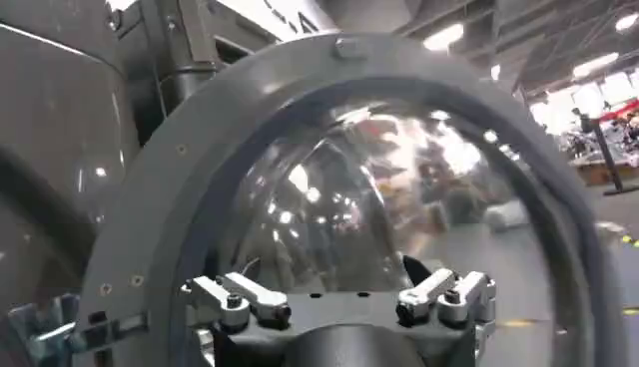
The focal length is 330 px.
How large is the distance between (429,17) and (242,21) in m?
6.718

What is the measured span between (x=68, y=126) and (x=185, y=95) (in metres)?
0.166

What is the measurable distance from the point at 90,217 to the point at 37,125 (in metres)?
0.082

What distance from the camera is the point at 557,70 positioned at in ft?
24.824

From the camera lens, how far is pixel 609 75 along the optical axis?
276.39 inches

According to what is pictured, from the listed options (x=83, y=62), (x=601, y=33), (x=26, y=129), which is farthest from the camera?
(x=601, y=33)

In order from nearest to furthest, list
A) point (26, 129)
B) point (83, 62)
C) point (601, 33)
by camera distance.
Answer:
1. point (26, 129)
2. point (83, 62)
3. point (601, 33)

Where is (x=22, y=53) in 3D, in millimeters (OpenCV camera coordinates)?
(-240, -108, 264)

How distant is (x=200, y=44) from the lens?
45.5cm

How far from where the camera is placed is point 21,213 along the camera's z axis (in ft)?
0.789

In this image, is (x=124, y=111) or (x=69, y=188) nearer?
(x=69, y=188)

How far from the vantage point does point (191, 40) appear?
0.447 meters

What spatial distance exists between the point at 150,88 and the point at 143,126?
0.171 ft

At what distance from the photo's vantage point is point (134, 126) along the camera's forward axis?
35.0 centimetres

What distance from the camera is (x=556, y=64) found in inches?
298.68

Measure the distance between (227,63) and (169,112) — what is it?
0.122 m

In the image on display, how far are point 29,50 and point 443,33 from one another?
781.4cm

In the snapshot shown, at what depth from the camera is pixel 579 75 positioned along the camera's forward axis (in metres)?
7.320

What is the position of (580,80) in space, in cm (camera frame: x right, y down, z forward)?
(581.8, -240.7, 731.0)

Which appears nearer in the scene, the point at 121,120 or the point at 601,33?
the point at 121,120

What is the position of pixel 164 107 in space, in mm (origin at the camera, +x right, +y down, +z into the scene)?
(-205, -106, 431)

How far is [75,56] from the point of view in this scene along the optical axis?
30.5 cm

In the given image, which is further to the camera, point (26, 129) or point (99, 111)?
point (99, 111)
